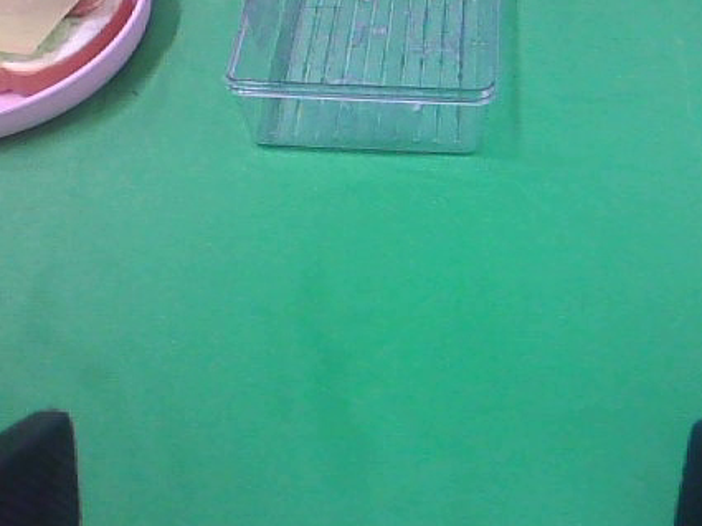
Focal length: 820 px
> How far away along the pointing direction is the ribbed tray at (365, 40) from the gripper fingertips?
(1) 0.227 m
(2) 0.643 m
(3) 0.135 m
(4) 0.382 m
4
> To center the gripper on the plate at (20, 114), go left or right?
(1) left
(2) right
1
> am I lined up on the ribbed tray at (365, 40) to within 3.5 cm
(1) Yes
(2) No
1
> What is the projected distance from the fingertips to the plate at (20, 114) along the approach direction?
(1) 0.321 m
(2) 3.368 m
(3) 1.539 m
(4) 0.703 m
1
